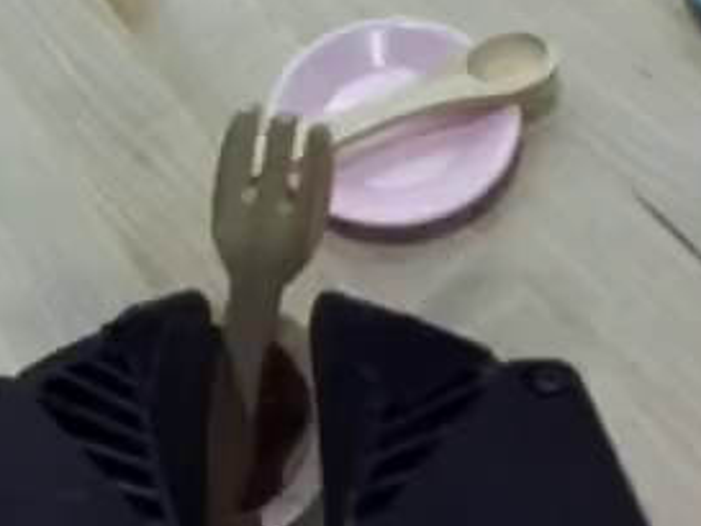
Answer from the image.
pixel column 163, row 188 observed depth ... 0.301 m
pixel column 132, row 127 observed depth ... 0.314 m
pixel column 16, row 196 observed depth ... 0.303 m
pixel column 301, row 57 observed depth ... 0.308 m
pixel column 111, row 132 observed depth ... 0.313 m
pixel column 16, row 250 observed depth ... 0.293 m
